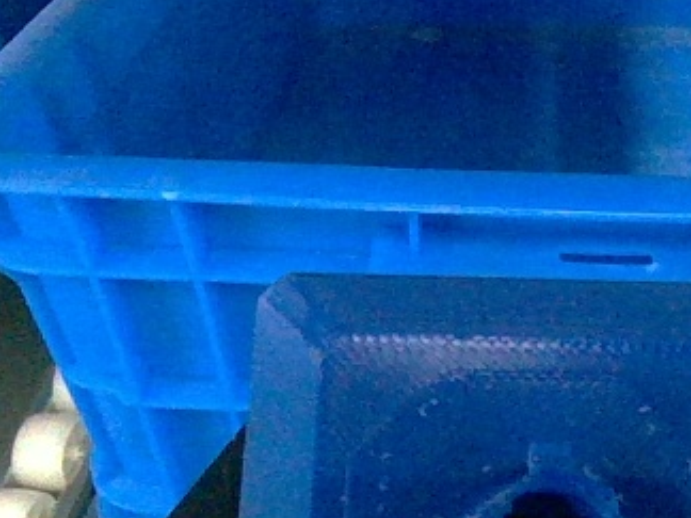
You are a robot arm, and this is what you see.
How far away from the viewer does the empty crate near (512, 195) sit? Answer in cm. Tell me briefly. Looks like 17.6 centimetres.
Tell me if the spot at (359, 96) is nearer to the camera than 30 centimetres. Nope
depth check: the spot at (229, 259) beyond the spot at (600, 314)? Yep
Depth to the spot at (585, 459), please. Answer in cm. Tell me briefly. Roughly 6.1 centimetres from the viewpoint.
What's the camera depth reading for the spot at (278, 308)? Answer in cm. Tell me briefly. About 6.8 centimetres.
